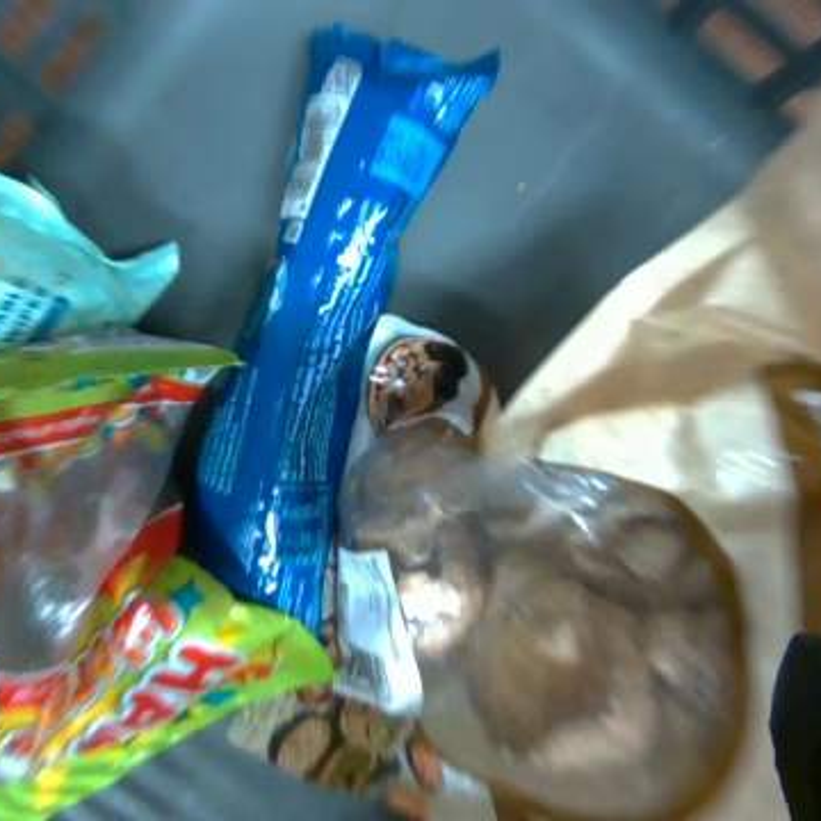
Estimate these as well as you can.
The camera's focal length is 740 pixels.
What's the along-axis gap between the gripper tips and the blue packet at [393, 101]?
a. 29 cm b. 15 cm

b

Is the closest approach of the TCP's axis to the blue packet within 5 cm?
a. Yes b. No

b

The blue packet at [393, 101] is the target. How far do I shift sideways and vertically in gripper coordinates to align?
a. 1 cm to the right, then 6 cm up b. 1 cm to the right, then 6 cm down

a

